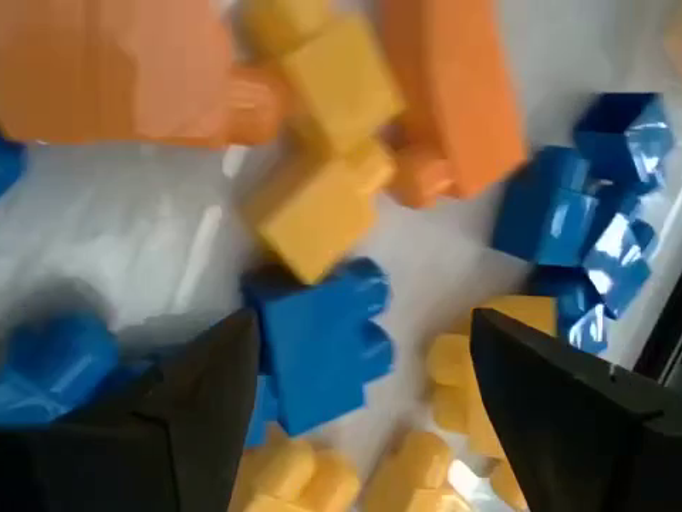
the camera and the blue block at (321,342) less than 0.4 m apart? Yes
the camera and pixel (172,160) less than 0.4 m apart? Yes
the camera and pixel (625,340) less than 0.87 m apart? Yes
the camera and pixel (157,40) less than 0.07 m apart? No
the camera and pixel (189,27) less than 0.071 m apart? No
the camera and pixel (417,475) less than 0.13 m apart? No
